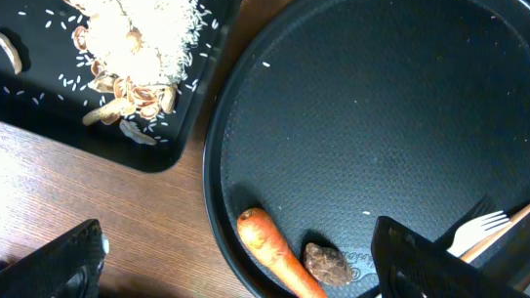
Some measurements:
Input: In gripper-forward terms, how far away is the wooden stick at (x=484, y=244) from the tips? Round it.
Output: 0.16 m
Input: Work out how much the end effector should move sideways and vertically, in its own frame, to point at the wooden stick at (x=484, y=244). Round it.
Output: Right 0.25 m, down 0.18 m
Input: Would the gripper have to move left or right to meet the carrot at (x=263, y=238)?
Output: Right
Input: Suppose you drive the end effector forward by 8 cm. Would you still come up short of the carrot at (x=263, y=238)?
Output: Yes
